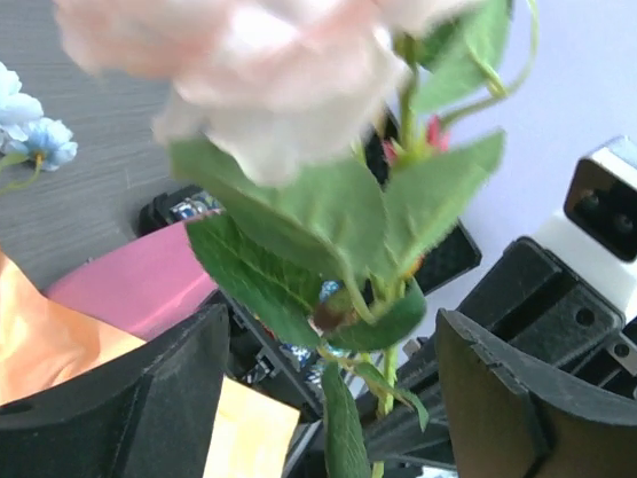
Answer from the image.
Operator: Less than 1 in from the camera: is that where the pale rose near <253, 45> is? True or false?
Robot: false
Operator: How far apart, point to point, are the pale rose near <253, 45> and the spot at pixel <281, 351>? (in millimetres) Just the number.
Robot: 561
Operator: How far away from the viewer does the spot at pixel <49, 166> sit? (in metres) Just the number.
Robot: 0.517
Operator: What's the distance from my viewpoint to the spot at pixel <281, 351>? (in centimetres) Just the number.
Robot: 59.6
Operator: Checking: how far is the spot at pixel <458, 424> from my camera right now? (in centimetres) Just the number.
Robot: 11.6
